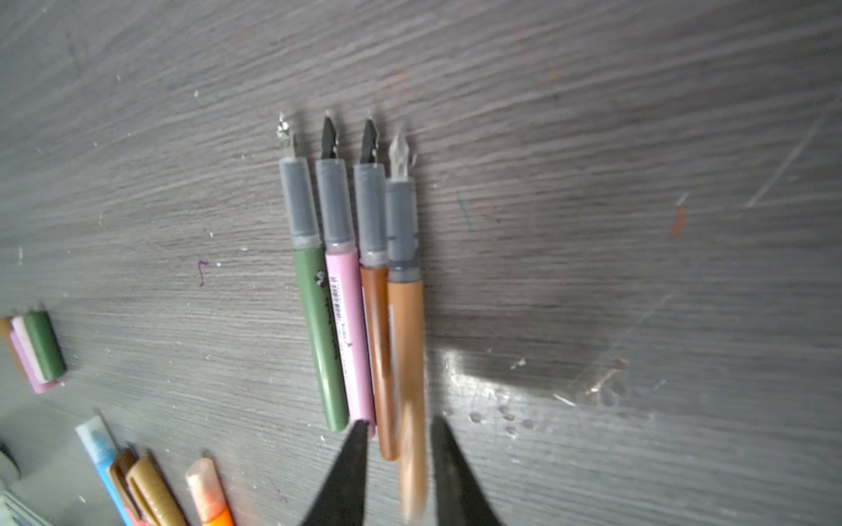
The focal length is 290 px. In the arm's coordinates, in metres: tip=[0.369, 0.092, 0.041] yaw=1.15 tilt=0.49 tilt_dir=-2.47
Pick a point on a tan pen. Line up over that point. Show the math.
Tan pen: at (406, 328)
Going straight down, the gripper lands at: (418, 402)
Offset right in the image ≈ -0.005 m
Offset up in the image ≈ 0.028 m
Image right, in the arm's axes = (cos(yaw), sin(yaw)) = (cos(1.15), sin(1.15)) = (0.408, 0.913)
Image up, in the arm's axes = (-sin(yaw), cos(yaw)) = (-0.913, 0.408)
Move = offset right × image right + offset up × image up = -0.005 × (0.408, 0.913) + 0.028 × (-0.913, 0.408) = (-0.028, 0.007) m
New position = tip + move = (0.369, 0.092) + (-0.028, 0.007) = (0.341, 0.099) m
Distance to move = √((-0.028)² + 0.007²) = 0.029 m
Lined up before moving (within 0.02 m)? 0.029 ≥ 0.02, so no
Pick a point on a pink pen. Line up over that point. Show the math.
Pink pen: at (349, 336)
Going straight down, the gripper lands at: (418, 402)
Offset right in the image ≈ -0.028 m
Offset up in the image ≈ 0.019 m
Image right, in the arm's axes = (cos(yaw), sin(yaw)) = (cos(1.15), sin(1.15)) = (0.408, 0.913)
Image up, in the arm's axes = (-sin(yaw), cos(yaw)) = (-0.913, 0.408)
Move = offset right × image right + offset up × image up = -0.028 × (0.408, 0.913) + 0.019 × (-0.913, 0.408) = (-0.029, -0.018) m
New position = tip + move = (0.369, 0.092) + (-0.029, -0.018) = (0.340, 0.074) m
Distance to move = √((-0.029)² + (-0.018)²) = 0.034 m
Lined up before moving (within 0.02 m)? 0.034 ≥ 0.02, so no
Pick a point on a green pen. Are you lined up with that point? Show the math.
Green pen: at (319, 336)
Going straight down, the gripper lands at: (418, 402)
Offset right in the image ≈ -0.044 m
Offset up in the image ≈ 0.015 m
Image right, in the arm's axes = (cos(yaw), sin(yaw)) = (cos(1.15), sin(1.15)) = (0.408, 0.913)
Image up, in the arm's axes = (-sin(yaw), cos(yaw)) = (-0.913, 0.408)
Move = offset right × image right + offset up × image up = -0.044 × (0.408, 0.913) + 0.015 × (-0.913, 0.408) = (-0.032, -0.034) m
New position = tip + move = (0.369, 0.092) + (-0.032, -0.034) = (0.337, 0.058) m
Distance to move = √((-0.032)² + (-0.034)²) = 0.047 m
Lined up (within 0.02 m)? 0.047 ≥ 0.02, so no
